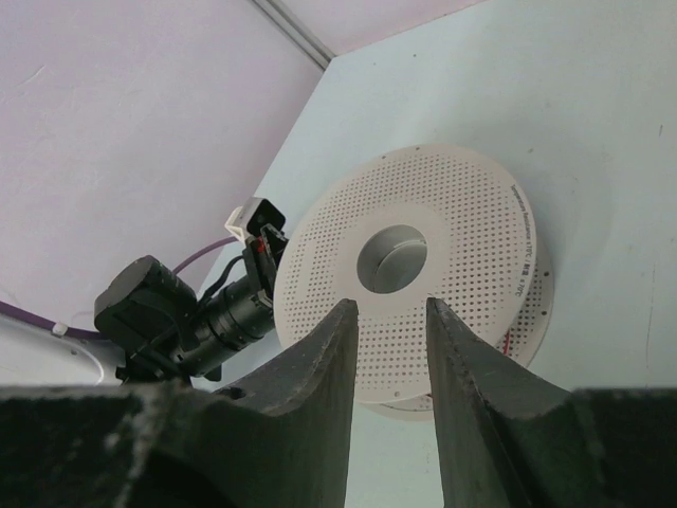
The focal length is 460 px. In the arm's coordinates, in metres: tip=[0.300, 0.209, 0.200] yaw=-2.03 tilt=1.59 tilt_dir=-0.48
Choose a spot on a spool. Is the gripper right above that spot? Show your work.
Spool: pixel (459, 212)
Where the gripper would land: (599, 447)
Offset right in the image ~ -0.026 m
Offset up in the image ~ 0.145 m
Image right, in the arm's axes = (cos(yaw), sin(yaw)) = (cos(-2.03), sin(-2.03)) = (-0.443, -0.896)
Image up, in the arm's axes = (-sin(yaw), cos(yaw)) = (0.896, -0.443)
Move = offset right * image right + offset up * image up = -0.026 * (-0.443, -0.896) + 0.145 * (0.896, -0.443) = (0.141, -0.041) m
New position = tip + move = (0.300, 0.209) + (0.141, -0.041) = (0.441, 0.168) m
Distance to move = sqrt(0.141**2 + (-0.041)**2) = 0.147 m
Lined up (within 0.02 m)? 0.147 >= 0.02, so no
